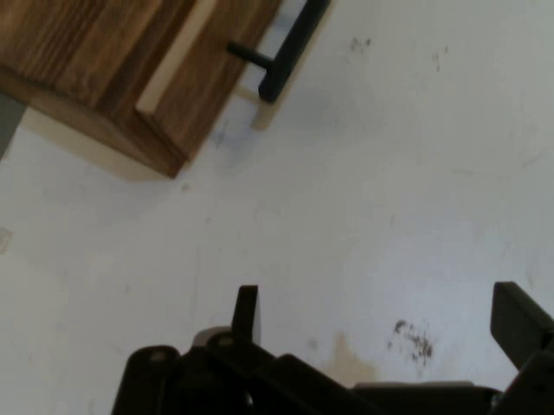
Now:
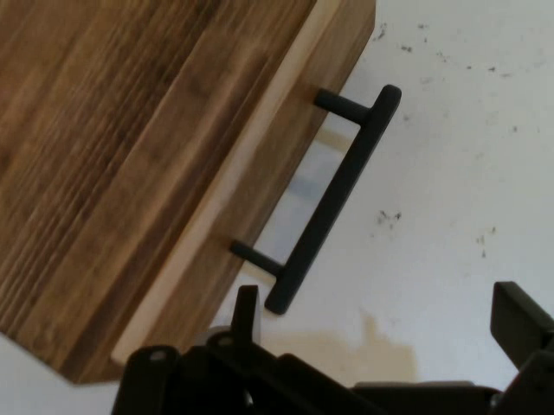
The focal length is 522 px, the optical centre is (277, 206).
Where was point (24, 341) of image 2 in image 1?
[63, 88]
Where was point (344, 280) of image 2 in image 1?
[322, 95]
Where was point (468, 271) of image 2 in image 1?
[425, 81]
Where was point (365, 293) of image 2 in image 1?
[340, 104]
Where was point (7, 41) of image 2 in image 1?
out of view
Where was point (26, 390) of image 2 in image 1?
[44, 197]
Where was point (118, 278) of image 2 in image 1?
[140, 38]
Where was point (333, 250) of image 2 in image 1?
[313, 72]
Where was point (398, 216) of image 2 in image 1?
[368, 42]
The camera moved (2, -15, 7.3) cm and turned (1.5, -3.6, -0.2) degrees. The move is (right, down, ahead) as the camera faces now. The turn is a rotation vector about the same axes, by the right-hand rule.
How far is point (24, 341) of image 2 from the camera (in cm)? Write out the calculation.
In image 1: (63, 88)
Lens distortion: small
Corrected for the turn = (63, 88) rotated by (-1.5, 3.6, 0.2) degrees = (102, 104)
Parallax in y = 104 - 341 = -237 px
Pixels from centre = 104 - 206 = -102 px
Depth = (focal length * move down - pixels from centre * move ahead) / parallax = (522 * (-15) - (-102) * 7.3) / (-237) = (-7830 - (-744.6)) / (-237) = -7085.4 / (-237) = 29.9 cm
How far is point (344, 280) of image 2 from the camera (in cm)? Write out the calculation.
In image 1: (322, 95)
Lens distortion: small
Corrected for the turn = (322, 95) rotated by (-1.5, 3.6, 0.2) degrees = (355, 109)
Parallax in y = 109 - 280 = -171 px
Pixels from centre = 109 - 206 = -97 px
Depth = (focal length * move down - pixels from centre * move ahead) / parallax = (522 * (-15) - (-97) * 7.3) / (-171) = (-7830 - (-708.1)) / (-171) = -7121.9 / (-171) = 41.6 cm
